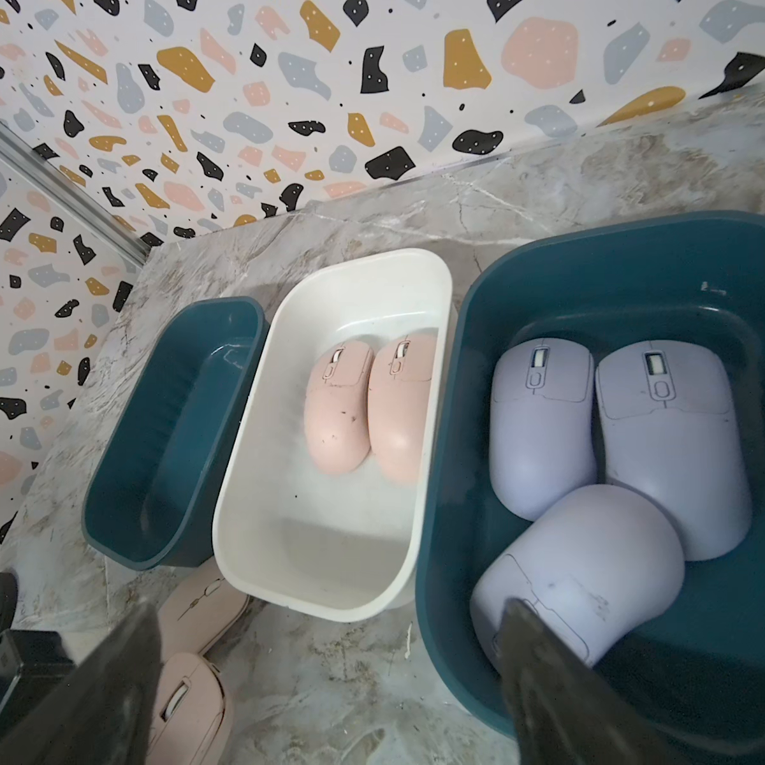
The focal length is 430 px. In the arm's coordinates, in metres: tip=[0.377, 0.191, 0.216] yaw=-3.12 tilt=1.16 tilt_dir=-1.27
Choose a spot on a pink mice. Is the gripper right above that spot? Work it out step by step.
Pink mice: at (337, 431)
Going straight down, the gripper lands at: (524, 673)
Offset right in the image ~ -0.095 m
Offset up in the image ~ 0.147 m
Image right, in the arm's axes = (cos(yaw), sin(yaw)) = (cos(-3.12), sin(-3.12)) = (-1.000, -0.022)
Image up, in the arm's axes = (-sin(yaw), cos(yaw)) = (0.022, -1.000)
Move = offset right * image right + offset up * image up = -0.095 * (-1.000, -0.022) + 0.147 * (0.022, -1.000) = (0.098, -0.145) m
Target = tip + move = (0.377, 0.191) + (0.098, -0.145) = (0.475, 0.046) m
Length of the move = sqrt(0.098**2 + (-0.145)**2) = 0.175 m
Lined up (within 0.02 m)? 0.175 >= 0.02, so no
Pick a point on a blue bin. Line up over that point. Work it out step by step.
Blue bin: at (150, 500)
Going straight down, the gripper lands at: (524, 673)
Offset right in the image ~ -0.342 m
Offset up in the image ~ 0.151 m
Image right, in the arm's axes = (cos(yaw), sin(yaw)) = (cos(-3.12), sin(-3.12)) = (-1.000, -0.022)
Image up, in the arm's axes = (-sin(yaw), cos(yaw)) = (0.022, -1.000)
Move = offset right * image right + offset up * image up = -0.342 * (-1.000, -0.022) + 0.151 * (0.022, -1.000) = (0.345, -0.143) m
Target = tip + move = (0.377, 0.191) + (0.345, -0.143) = (0.722, 0.048) m
Length of the move = sqrt(0.345**2 + (-0.143)**2) = 0.373 m
Lined up already (within 0.02 m)? 0.373 >= 0.02, so no
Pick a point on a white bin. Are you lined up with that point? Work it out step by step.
White bin: at (316, 540)
Going straight down, the gripper lands at: (524, 673)
Offset right in the image ~ -0.134 m
Offset up in the image ~ 0.084 m
Image right, in the arm's axes = (cos(yaw), sin(yaw)) = (cos(-3.12), sin(-3.12)) = (-1.000, -0.022)
Image up, in the arm's axes = (-sin(yaw), cos(yaw)) = (0.022, -1.000)
Move = offset right * image right + offset up * image up = -0.134 * (-1.000, -0.022) + 0.084 * (0.022, -1.000) = (0.136, -0.081) m
Target = tip + move = (0.377, 0.191) + (0.136, -0.081) = (0.513, 0.110) m
Length of the move = sqrt(0.136**2 + (-0.081)**2) = 0.158 m
Lined up (within 0.02 m)? 0.158 >= 0.02, so no
